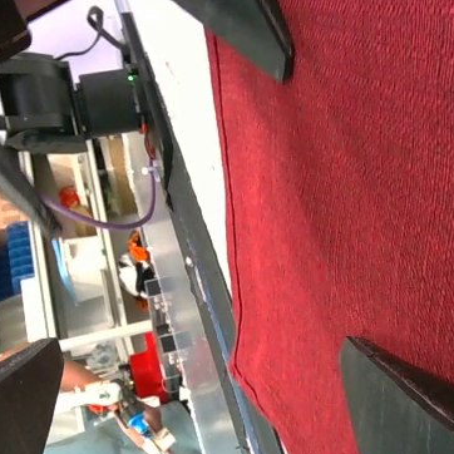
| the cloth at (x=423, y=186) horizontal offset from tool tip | Right by 49 mm. |
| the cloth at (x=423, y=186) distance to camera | 102 mm. |
